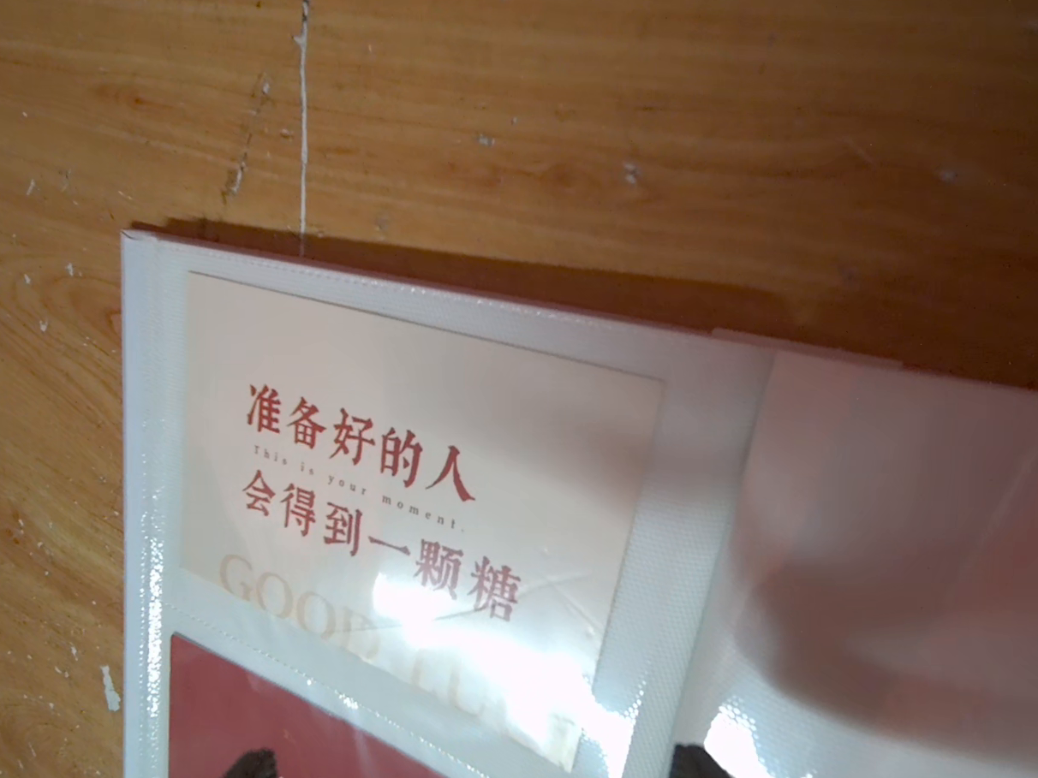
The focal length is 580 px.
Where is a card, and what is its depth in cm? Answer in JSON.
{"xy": [415, 472], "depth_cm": 15.4}
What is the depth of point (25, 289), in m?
0.230
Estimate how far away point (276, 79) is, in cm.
16.5
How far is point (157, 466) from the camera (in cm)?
20.3
